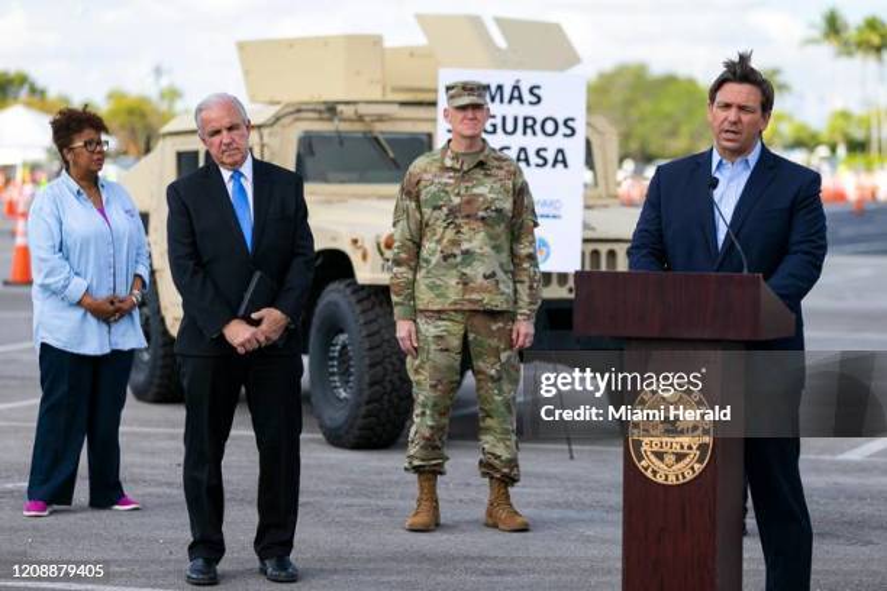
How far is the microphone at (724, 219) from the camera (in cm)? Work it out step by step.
Edge pixels: (710, 177), (744, 273)
Real span across the view: about 29.7 cm
Span in pixels = sqrt((744 - 710)^2 + (273 - 177)^2) = 102 px
Focal length: about 3010 px
Depth = focal length * real span / span in pixels = 3010 * 29.7 / 102 = 876.4 cm
